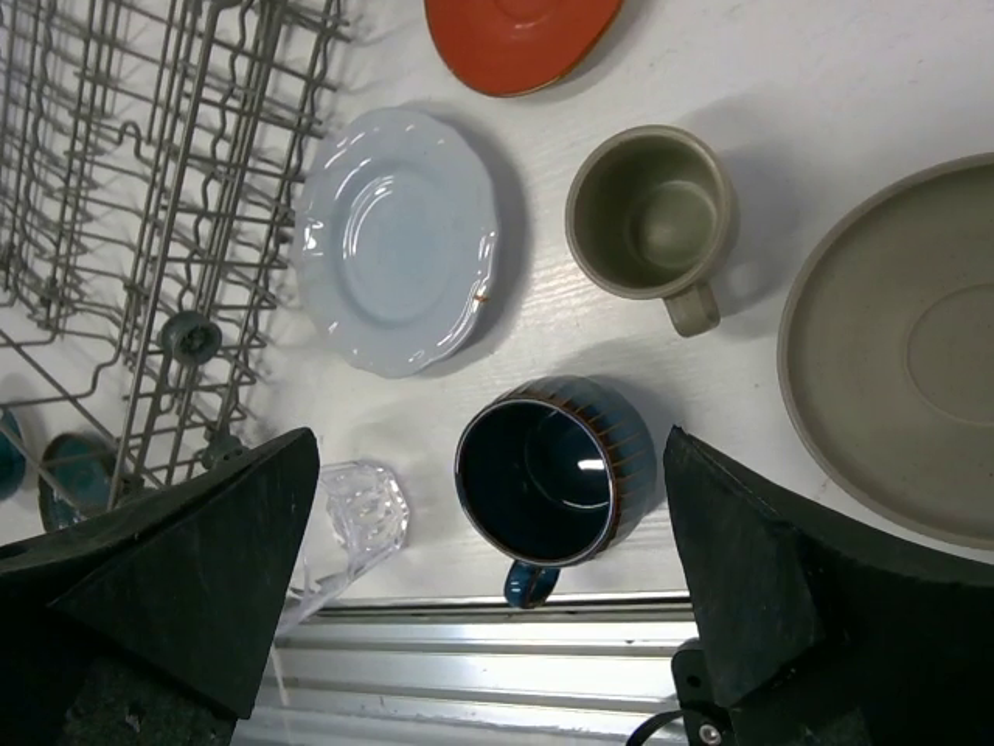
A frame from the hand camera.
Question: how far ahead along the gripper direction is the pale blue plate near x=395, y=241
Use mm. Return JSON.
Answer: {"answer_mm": 203}

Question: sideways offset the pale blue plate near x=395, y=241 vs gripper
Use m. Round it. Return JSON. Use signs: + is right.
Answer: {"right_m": -0.06}

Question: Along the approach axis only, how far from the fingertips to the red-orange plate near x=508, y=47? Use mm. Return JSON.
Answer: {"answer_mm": 240}

